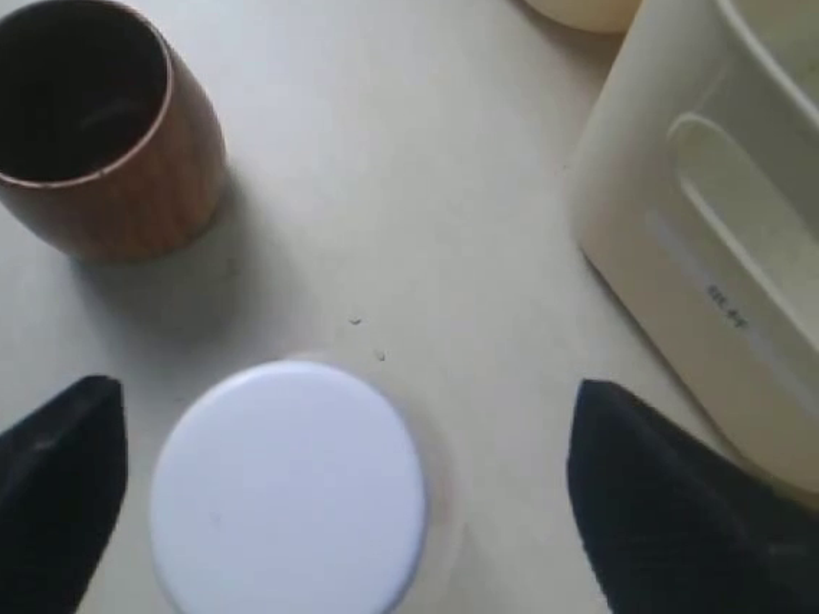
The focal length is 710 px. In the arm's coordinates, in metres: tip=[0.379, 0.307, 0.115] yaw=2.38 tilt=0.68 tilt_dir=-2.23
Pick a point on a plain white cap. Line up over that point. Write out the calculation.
Plain white cap: at (287, 488)
Where the gripper would land: (353, 427)
Error right in the image ≈ -0.007 m
Error up in the image ≈ -0.010 m
Image right, in the arm's axes = (cos(yaw), sin(yaw)) = (cos(2.38), sin(2.38)) = (-0.724, 0.690)
Image up, in the arm's axes = (-sin(yaw), cos(yaw)) = (-0.690, -0.724)
Move = error right × image right + error up × image up = -0.007 × (-0.724, 0.690) + (-0.010) × (-0.690, -0.724) = (0.012, 0.002) m
Target = tip + move = (0.379, 0.307) + (0.012, 0.002) = (0.391, 0.309) m
Length of the move = √(0.012² + 0.002²) = 0.012 m
Lined up to begin with (within 0.02 m)? 0.012 < 0.02, so yes
